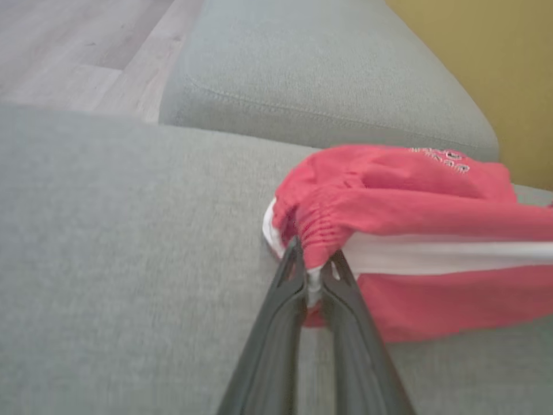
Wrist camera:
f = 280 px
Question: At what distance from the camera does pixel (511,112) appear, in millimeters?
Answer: 482 millimeters

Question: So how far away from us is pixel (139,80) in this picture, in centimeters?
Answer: 96.3 centimeters

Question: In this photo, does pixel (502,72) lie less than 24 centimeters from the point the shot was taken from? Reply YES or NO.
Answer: NO

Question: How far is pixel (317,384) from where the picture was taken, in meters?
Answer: 0.121 meters

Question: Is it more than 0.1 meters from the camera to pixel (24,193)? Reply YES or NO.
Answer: YES

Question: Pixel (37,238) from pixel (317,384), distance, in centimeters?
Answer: 15.8 centimeters

